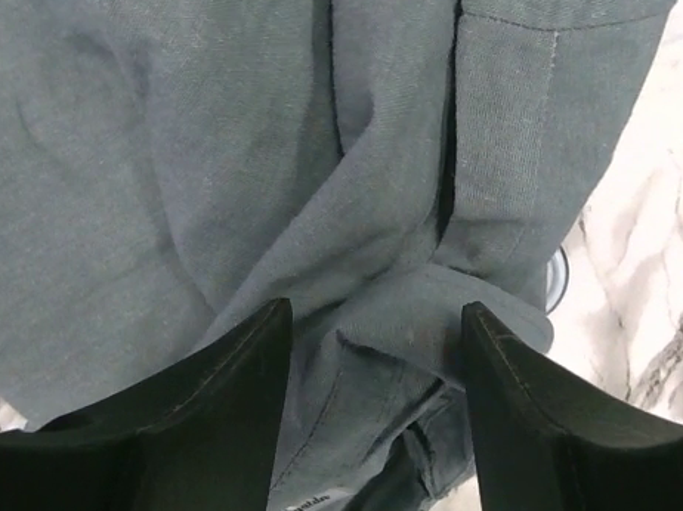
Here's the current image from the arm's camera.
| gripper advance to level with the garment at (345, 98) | 4.0 centimeters |
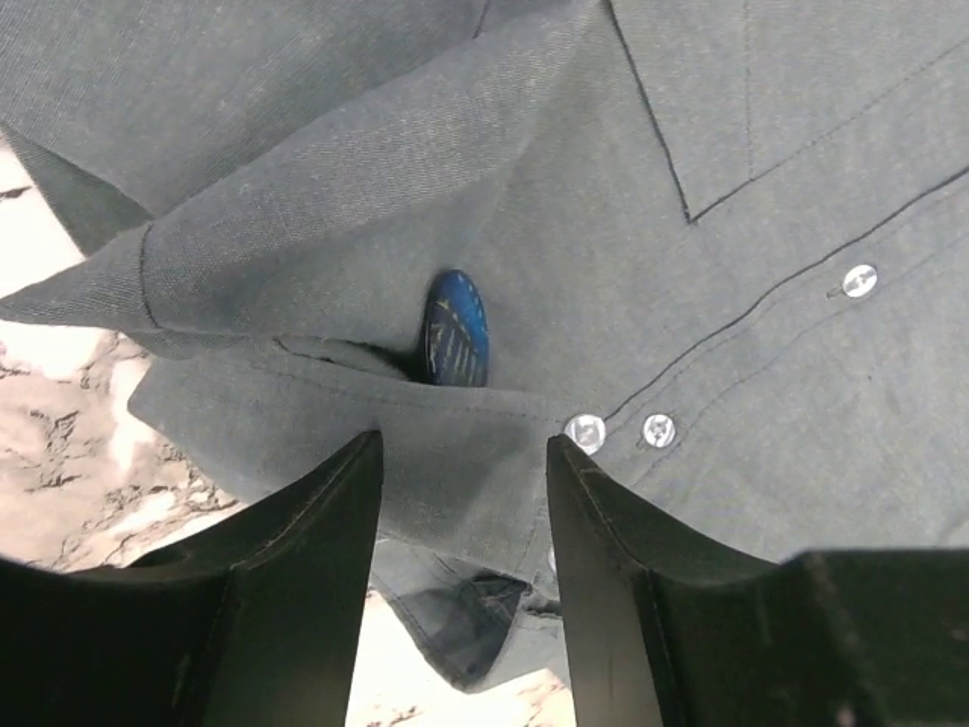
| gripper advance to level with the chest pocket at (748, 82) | 8.4 centimeters |
